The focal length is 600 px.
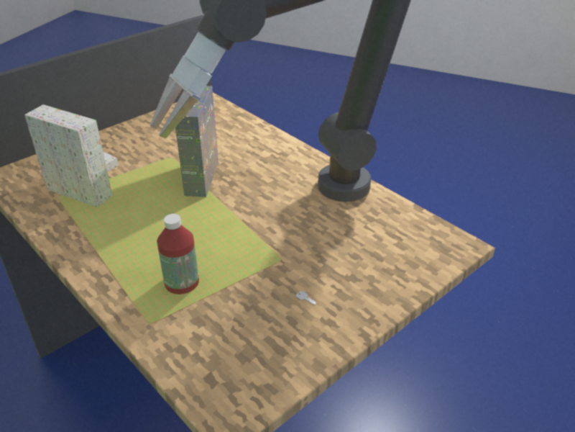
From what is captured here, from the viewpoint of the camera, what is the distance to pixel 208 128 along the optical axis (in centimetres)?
141.3

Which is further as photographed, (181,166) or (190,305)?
(181,166)

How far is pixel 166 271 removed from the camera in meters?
1.151

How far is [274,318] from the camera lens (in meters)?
1.130

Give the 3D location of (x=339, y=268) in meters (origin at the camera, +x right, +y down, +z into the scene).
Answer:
(0.108, 0.108, 1.241)

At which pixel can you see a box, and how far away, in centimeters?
(70, 154), 134.2 centimeters

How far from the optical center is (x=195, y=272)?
1.177 metres

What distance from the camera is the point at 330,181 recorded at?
143.0 cm

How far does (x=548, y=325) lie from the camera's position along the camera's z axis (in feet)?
6.689

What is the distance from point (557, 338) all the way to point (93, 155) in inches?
62.04

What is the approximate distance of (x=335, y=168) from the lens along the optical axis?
1.406 m

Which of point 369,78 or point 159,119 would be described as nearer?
point 159,119

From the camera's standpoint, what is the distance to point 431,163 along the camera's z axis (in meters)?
2.845

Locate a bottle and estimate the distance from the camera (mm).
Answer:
(177,256), 1121 mm

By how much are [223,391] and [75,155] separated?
0.652 metres

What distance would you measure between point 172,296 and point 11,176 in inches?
25.17

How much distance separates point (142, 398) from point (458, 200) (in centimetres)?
155.5

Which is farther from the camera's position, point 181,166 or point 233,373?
point 181,166

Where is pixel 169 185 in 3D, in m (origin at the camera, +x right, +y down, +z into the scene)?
(-0.290, -0.075, 1.479)
